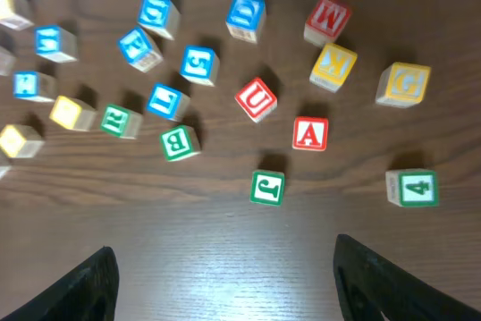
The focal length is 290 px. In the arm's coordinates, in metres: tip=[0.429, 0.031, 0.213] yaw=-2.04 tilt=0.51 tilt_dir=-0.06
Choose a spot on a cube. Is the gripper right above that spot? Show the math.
Cube: at (268, 181)
Where the gripper would land: (259, 202)
Offset right in the image ≈ 0.008 m
Offset up in the image ≈ 0.020 m
Image right, in the arm's axes = (cos(yaw), sin(yaw)) = (cos(-2.04), sin(-2.04)) = (-0.452, -0.892)
Image up, in the arm's axes = (-sin(yaw), cos(yaw)) = (0.892, -0.452)
Move = offset right * image right + offset up * image up = 0.008 * (-0.452, -0.892) + 0.020 * (0.892, -0.452) = (0.014, -0.016) m
Goal = tip + move = (0.429, 0.031) + (0.014, -0.016) = (0.443, 0.015) m
Length of the move = sqrt(0.014^2 + (-0.016)^2) = 0.021 m
Lined up (within 0.02 m)? 0.021 >= 0.02, so no
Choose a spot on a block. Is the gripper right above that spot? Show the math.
Block: at (403, 81)
Where the gripper would land: (259, 202)
Offset right in the image ≈ 0.125 m
Offset up in the image ≈ 0.108 m
Image right, in the arm's axes = (cos(yaw), sin(yaw)) = (cos(-2.04), sin(-2.04)) = (-0.452, -0.892)
Image up, in the arm's axes = (-sin(yaw), cos(yaw)) = (0.892, -0.452)
Move = offset right * image right + offset up * image up = 0.125 * (-0.452, -0.892) + 0.108 * (0.892, -0.452) = (0.040, -0.160) m
Goal = tip + move = (0.429, 0.031) + (0.040, -0.160) = (0.469, -0.129) m
Length of the move = sqrt(0.040^2 + (-0.160)^2) = 0.165 m
Lined up (within 0.02 m)? 0.165 >= 0.02, so no
